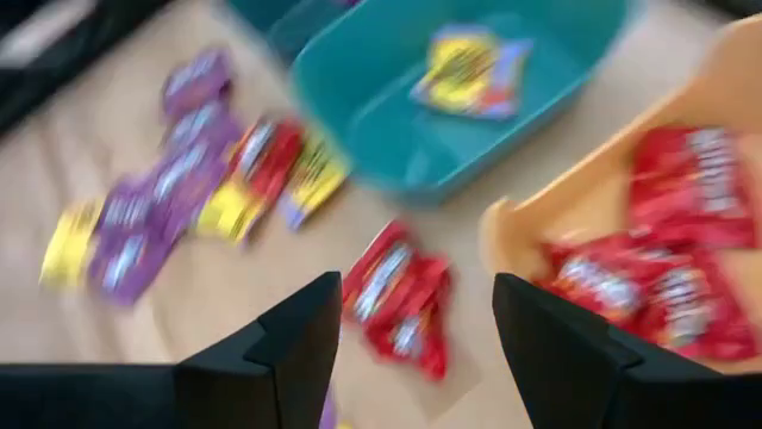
Q: If the camera swivels sideways, in which direction, left or right, does the red candy packet located at <692, 201> get centred before it is lost?
A: right
Q: Taking x to grow rightward, would the offset dx = x_object - x_centre for the red candy packet located at <692, 201> be negative or positive?
A: positive
Q: If the goal is to get the orange bin located at <575, 209> farther from the photo's vertical midline, should I tap its left or right side?
A: left
